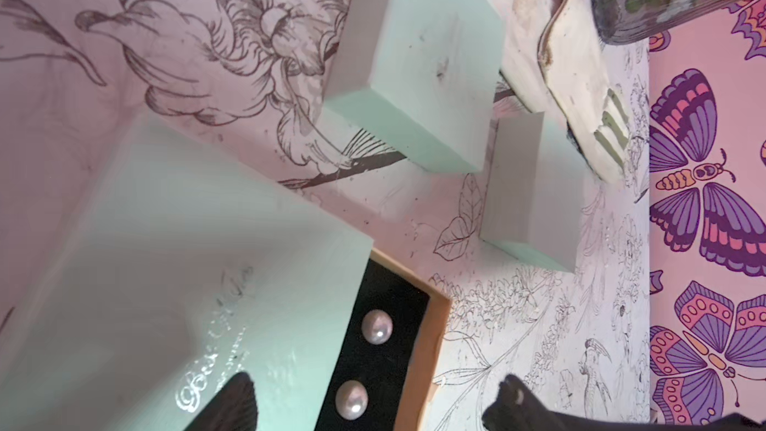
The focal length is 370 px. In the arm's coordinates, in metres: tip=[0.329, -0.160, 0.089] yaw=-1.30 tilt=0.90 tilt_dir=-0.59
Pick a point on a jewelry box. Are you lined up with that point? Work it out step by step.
Jewelry box: at (141, 318)
Spot straight below the gripper: (292, 351)
Offset right in the picture: about -0.045 m
Offset up in the picture: about 0.019 m
Picture right, in the arm's axes = (cos(yaw), sin(yaw)) = (cos(-1.30), sin(-1.30)) = (0.267, -0.964)
Picture up, in the arm's axes = (-sin(yaw), cos(yaw)) = (0.964, 0.267)
Move = offset right * picture right + offset up * picture up = -0.045 * (0.267, -0.964) + 0.019 * (0.964, 0.267) = (0.006, 0.048) m
Goal = tip + move = (0.329, -0.160) + (0.006, 0.048) = (0.335, -0.112) m
Length of the move = sqrt(0.006^2 + 0.048^2) = 0.048 m
Lined up (within 0.02 m)? 0.048 >= 0.02, so no
